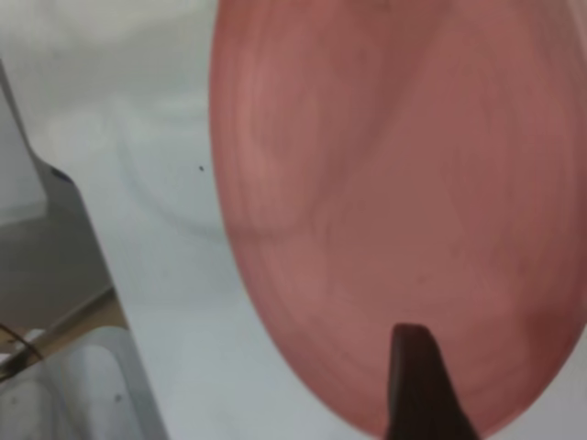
distance camera the spot at column 227, row 252
A. 7.5 inches
B. 14.0 inches
Answer: B.
How far off is the spot at column 38, row 76 from the spot at column 227, row 252?
A. 2.0 inches
B. 8.9 inches
C. 4.2 inches
Answer: B.
What's the distance to the spot at column 268, row 343 from the camera position?
A. 28.3 inches
B. 132.8 inches
C. 61.3 inches
D. 13.1 inches
Answer: D.
How much distance separates the camera from the spot at column 38, row 76?
A. 1.9 inches
B. 17.5 inches
C. 8.3 inches
D. 3.9 inches
Answer: B.
Depth ordering question: the spot at column 19, row 348 in front of the spot at column 293, row 391 relative to the camera?
A. No
B. Yes
Answer: A.
Guess how far the spot at column 56, row 302 is from the lens.
A. 176.9 inches
B. 114.7 inches
C. 48.2 inches
D. 74.3 inches
Answer: C.
How far is the spot at column 168, row 152 from me, looking through this camera?
A. 8.3 inches
B. 15.3 inches
C. 4.5 inches
D. 2.5 inches
Answer: B.
